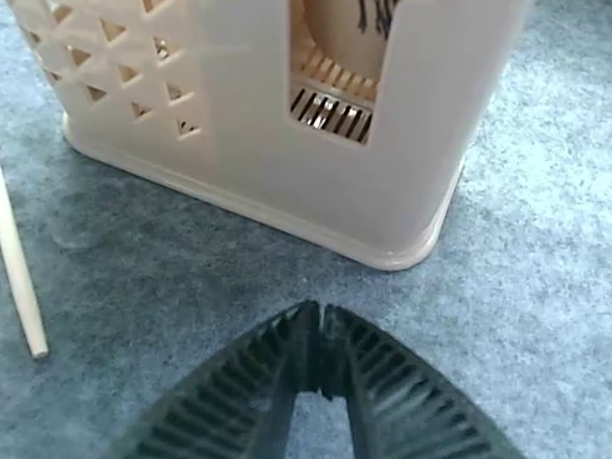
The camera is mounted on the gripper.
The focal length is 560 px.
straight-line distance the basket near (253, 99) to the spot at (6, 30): 15.0 centimetres
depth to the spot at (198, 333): 17.4 centimetres
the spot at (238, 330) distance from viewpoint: 17.5 centimetres
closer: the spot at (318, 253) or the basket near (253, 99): the basket near (253, 99)
